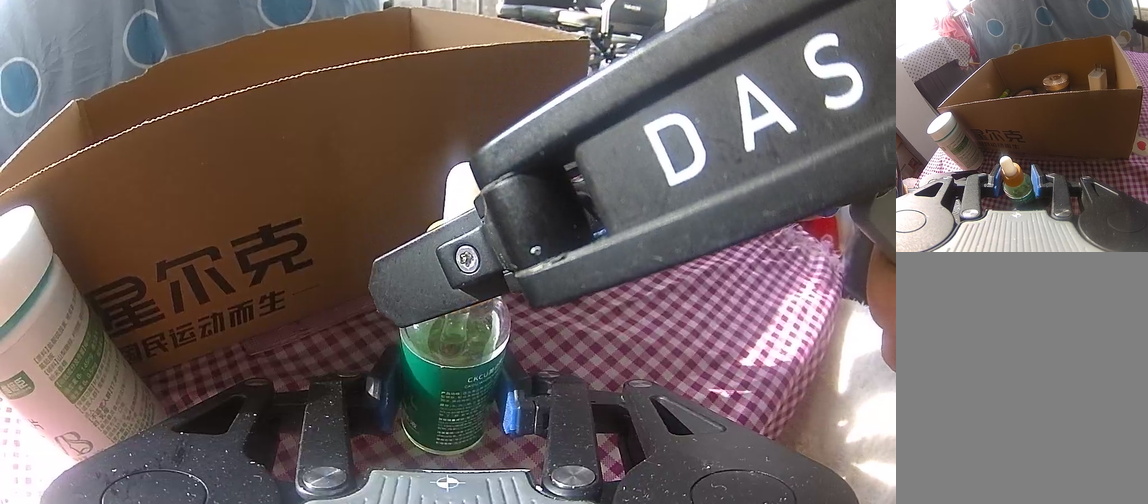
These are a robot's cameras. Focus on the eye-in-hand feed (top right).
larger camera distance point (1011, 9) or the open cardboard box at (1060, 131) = point (1011, 9)
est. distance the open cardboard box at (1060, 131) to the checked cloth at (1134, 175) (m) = 0.11
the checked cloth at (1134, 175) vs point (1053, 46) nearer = checked cloth at (1134, 175)
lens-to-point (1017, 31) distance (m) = 1.35
